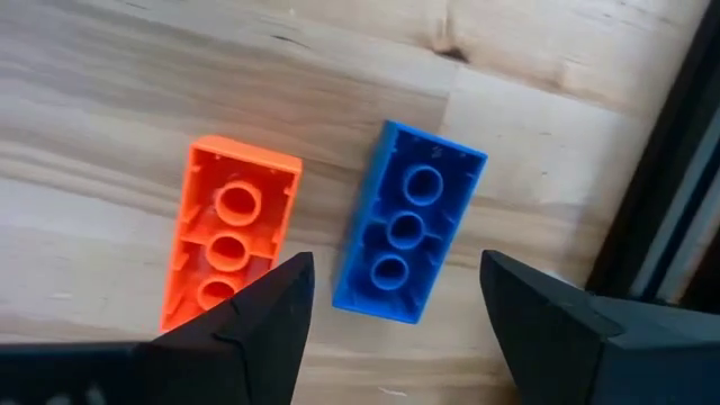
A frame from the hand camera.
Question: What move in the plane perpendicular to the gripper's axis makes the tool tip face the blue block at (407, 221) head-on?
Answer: Right 3 mm, up 6 mm

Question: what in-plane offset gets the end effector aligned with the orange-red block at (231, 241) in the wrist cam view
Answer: Left 54 mm, up 3 mm

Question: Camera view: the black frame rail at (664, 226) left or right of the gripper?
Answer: Right

